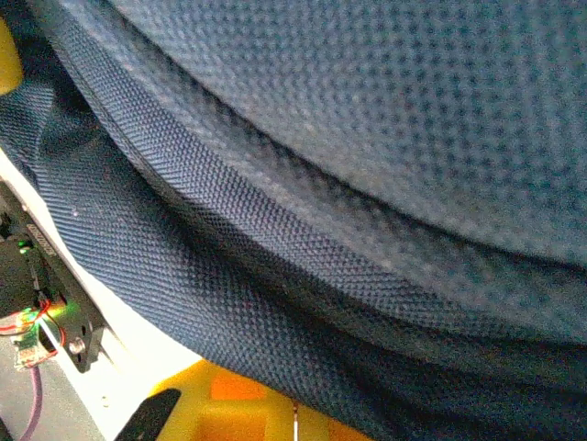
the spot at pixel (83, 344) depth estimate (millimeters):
289
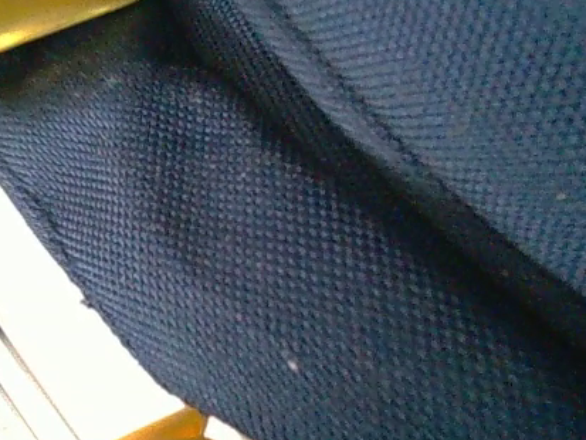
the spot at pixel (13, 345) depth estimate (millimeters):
232
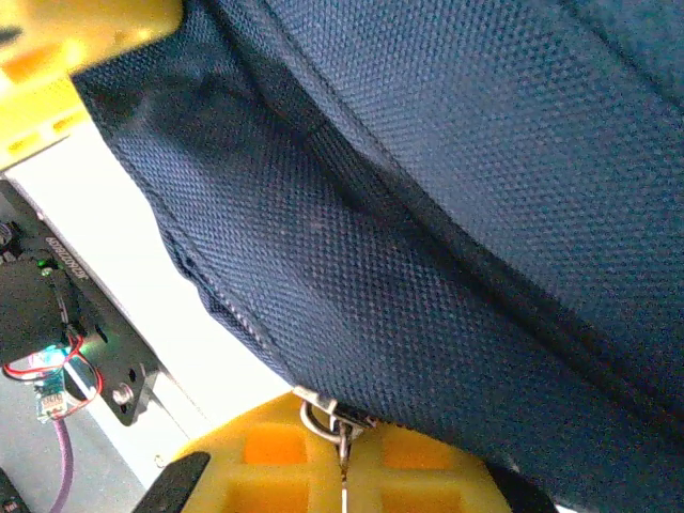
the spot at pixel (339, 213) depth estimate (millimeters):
66
